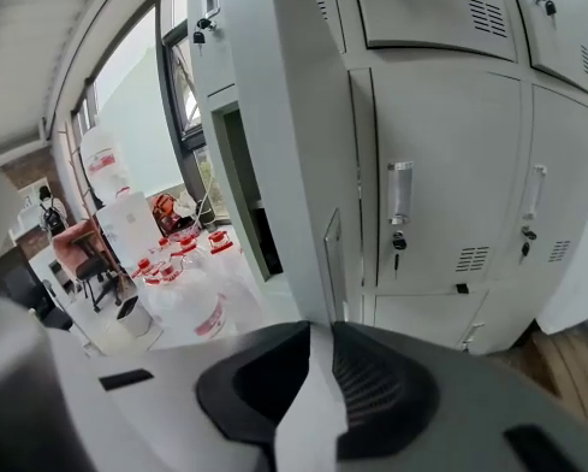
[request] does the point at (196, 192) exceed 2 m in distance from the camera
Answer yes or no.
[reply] no
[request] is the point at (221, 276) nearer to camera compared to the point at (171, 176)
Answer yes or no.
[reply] yes
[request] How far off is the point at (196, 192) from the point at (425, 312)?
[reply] 1.58 m
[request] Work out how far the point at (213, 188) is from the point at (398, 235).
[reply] 1.46 m
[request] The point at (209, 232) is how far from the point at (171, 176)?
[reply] 0.72 m
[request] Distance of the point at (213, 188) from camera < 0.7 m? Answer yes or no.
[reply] no
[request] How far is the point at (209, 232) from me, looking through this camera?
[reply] 1.40 m
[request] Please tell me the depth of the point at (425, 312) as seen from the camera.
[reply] 0.36 m
